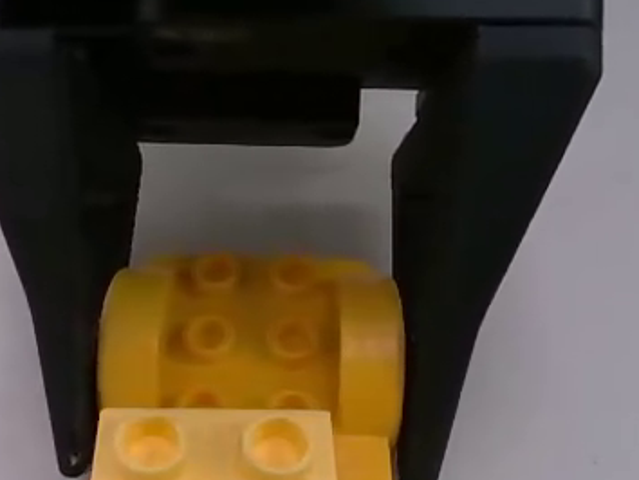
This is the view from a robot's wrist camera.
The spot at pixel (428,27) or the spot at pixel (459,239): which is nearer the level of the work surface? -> The spot at pixel (459,239)
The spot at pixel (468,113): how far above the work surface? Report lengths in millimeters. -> Roughly 70 mm
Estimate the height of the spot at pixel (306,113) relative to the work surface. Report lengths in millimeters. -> Roughly 42 mm
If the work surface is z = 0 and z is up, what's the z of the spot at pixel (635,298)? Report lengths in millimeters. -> Roughly 0 mm
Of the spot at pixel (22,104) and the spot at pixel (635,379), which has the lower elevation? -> The spot at pixel (635,379)
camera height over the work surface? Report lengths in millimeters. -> Roughly 136 mm
